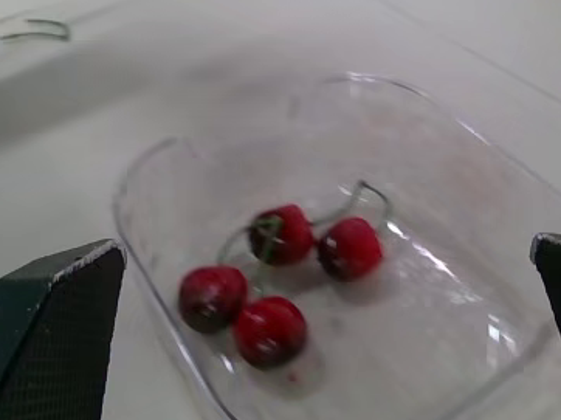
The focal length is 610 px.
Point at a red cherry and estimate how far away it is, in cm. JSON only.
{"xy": [270, 327], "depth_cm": 24.7}
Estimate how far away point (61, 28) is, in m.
0.462
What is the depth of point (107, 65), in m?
0.424
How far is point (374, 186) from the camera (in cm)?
32.5
